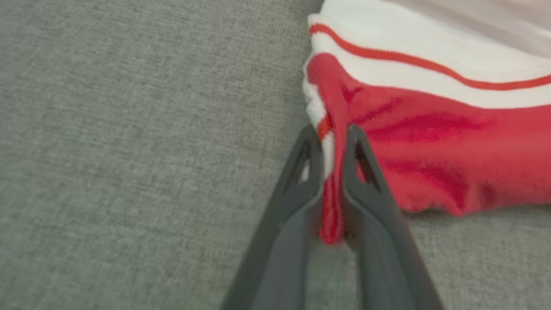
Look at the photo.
The z-distance from the camera to the surface at (91, 231) is 9.7 centimeters.
The distance from the camera to the surface at (15, 255) is 9.3 centimeters.
The straight-line distance between the surface at (148, 95) and the surface at (15, 255) is 5.3 centimeters.
The camera sees the surface at (444, 109) at a depth of 12.0 centimeters.
